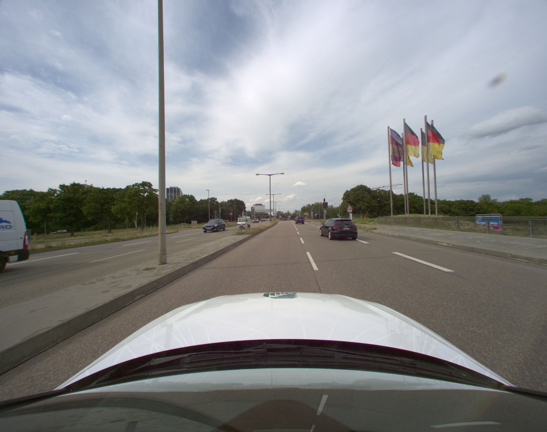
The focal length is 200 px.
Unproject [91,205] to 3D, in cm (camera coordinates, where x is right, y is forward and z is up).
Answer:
(-3988, 4381, 203)

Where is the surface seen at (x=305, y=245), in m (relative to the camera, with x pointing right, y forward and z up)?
(1.48, 10.78, -1.59)

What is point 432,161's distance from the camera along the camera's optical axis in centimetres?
4309

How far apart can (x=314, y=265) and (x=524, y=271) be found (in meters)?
5.56

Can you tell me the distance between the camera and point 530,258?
661 centimetres

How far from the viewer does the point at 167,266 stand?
552cm

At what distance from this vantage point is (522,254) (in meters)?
6.85

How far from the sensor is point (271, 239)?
13758mm

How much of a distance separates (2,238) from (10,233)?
248 millimetres

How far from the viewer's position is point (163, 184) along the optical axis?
583cm

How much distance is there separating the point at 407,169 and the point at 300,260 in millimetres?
41084

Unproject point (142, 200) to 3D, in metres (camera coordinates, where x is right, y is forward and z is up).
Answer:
(-29.45, 44.57, 3.15)

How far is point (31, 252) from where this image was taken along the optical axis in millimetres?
7615

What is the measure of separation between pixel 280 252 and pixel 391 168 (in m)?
42.2

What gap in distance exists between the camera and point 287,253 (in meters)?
8.48

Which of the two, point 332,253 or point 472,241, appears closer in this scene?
point 332,253

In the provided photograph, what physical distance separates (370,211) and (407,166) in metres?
33.0

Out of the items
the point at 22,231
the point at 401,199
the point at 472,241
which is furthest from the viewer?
the point at 401,199

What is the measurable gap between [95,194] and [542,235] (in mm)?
65373

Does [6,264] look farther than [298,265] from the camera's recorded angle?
Yes

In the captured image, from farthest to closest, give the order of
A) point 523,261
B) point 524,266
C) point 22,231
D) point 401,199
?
point 401,199 → point 22,231 → point 523,261 → point 524,266

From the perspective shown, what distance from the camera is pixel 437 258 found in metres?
7.32

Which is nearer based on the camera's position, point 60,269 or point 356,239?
point 60,269
